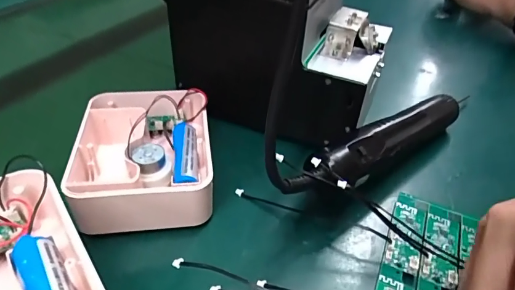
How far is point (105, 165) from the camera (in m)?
0.279
